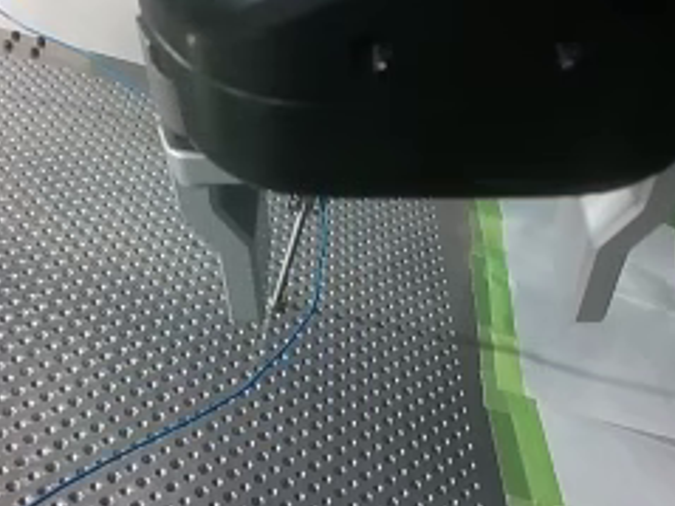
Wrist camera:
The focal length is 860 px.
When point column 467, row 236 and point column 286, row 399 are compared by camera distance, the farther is point column 467, row 236.
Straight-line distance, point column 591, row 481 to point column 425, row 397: 6.0 in.
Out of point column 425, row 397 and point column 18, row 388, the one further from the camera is point column 425, row 397.
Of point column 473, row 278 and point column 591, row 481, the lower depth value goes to point column 591, row 481.
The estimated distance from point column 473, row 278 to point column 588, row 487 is 10.4 in.
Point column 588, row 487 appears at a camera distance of 27.7 in.
